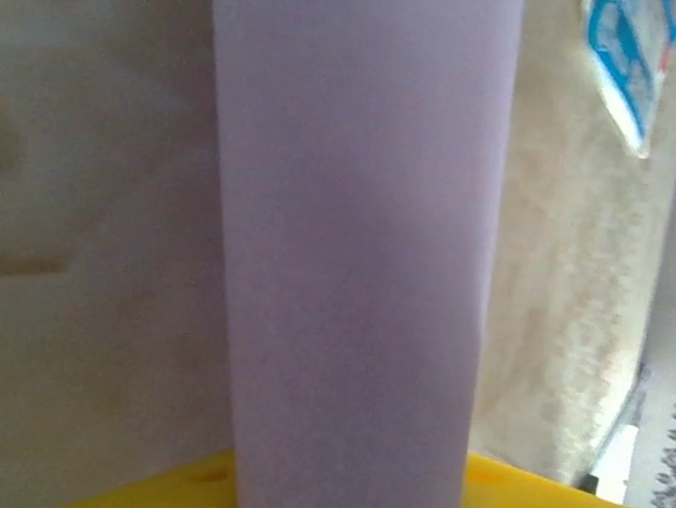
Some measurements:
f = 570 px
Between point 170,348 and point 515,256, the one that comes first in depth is point 170,348.
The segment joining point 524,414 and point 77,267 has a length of 24.9cm.
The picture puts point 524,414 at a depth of 27.9cm.
